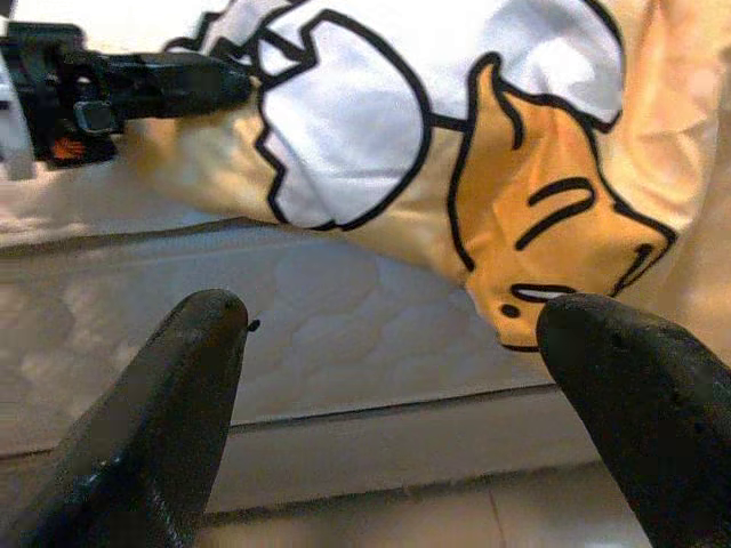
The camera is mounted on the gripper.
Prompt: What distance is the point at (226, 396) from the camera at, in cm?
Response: 8.6 cm

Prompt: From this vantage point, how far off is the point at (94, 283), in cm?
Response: 29.2 cm

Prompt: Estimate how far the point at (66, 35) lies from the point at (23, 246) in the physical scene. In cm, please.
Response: 14.3 cm

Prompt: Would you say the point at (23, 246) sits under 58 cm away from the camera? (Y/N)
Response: Y

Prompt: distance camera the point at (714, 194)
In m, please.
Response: 0.229 m

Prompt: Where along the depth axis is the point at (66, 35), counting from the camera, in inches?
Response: 7.7 in

